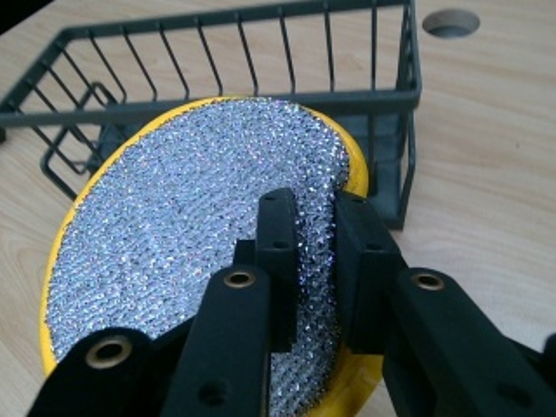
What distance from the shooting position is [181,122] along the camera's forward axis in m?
0.150

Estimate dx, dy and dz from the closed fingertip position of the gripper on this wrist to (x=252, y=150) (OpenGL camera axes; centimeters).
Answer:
(-1.8, 2.6, -1.5)

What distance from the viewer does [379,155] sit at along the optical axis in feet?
0.792

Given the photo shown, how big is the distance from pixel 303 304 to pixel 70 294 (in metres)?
0.075

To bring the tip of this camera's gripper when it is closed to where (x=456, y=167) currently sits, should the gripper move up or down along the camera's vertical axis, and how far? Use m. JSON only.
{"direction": "up", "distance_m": 0.034}

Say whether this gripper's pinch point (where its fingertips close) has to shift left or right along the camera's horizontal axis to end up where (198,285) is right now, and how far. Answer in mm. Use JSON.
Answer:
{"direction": "left", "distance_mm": 30}

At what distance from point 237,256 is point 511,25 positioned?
37.0 cm

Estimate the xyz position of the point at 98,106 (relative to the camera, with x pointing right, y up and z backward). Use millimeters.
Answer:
(-181, 103, -380)

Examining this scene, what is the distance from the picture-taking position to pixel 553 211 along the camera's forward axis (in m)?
0.222

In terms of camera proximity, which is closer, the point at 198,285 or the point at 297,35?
the point at 198,285

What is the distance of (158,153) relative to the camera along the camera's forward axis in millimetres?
144

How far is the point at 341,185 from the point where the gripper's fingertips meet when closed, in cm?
1.7

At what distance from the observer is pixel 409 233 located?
9.14 inches

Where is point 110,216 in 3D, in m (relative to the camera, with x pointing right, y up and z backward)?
(-0.059, -0.003, -0.132)

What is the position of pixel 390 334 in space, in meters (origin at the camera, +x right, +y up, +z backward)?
(0.022, -0.025, -0.075)

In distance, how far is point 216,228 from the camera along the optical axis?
11.3 cm

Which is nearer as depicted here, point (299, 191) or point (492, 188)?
point (299, 191)

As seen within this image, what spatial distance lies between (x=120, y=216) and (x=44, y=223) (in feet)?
0.710

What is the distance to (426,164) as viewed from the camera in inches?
10.25

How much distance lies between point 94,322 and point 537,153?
0.898 feet

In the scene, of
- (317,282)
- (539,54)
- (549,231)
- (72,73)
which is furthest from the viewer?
(72,73)

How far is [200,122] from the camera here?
146 mm

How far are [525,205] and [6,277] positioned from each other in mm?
358

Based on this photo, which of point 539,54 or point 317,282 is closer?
point 317,282

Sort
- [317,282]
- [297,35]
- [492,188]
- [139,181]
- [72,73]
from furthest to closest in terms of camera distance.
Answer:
[72,73] > [297,35] > [492,188] > [139,181] > [317,282]

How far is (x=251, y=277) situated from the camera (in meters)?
0.071

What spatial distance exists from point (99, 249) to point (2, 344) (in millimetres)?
186
